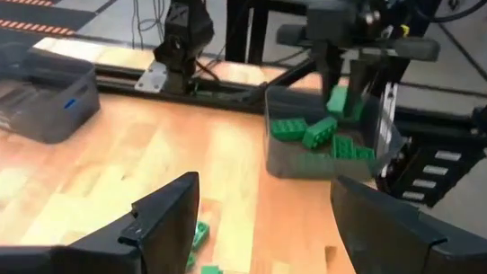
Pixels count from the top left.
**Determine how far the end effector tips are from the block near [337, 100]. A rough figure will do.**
~31 centimeters

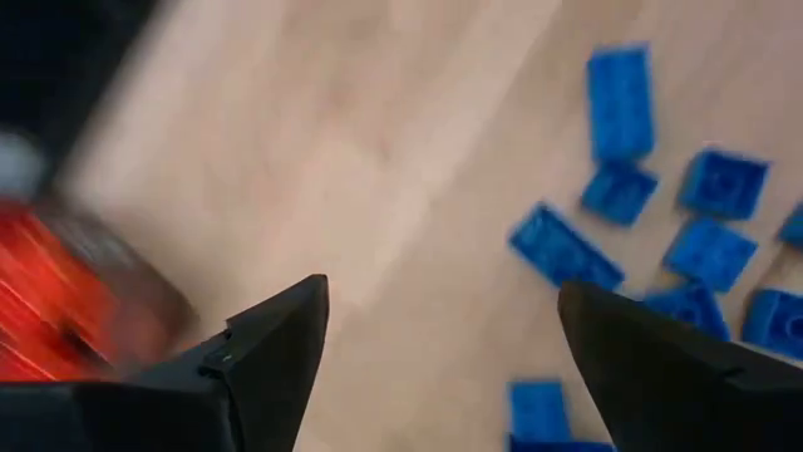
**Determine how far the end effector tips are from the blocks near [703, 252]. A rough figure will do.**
~20 centimeters

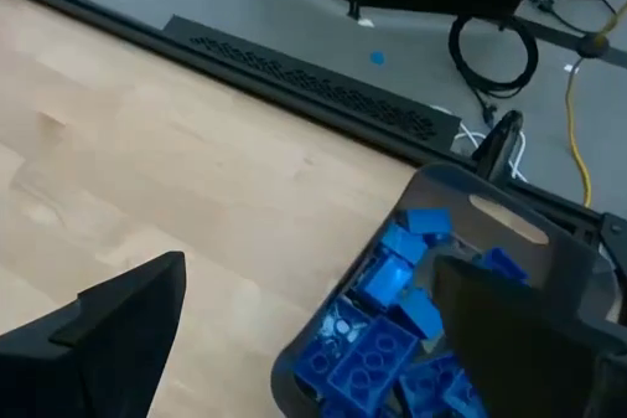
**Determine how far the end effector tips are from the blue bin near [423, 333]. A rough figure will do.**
~20 centimeters

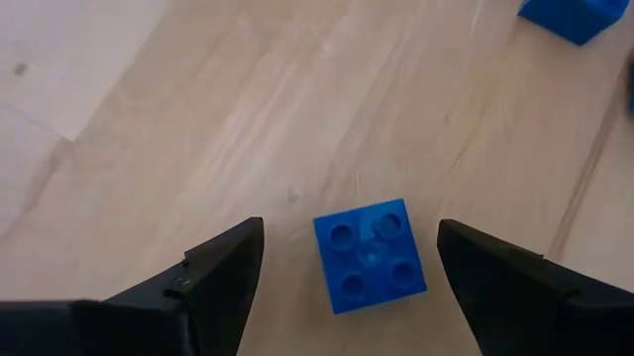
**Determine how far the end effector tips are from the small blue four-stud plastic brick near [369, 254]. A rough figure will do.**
~1 centimeter

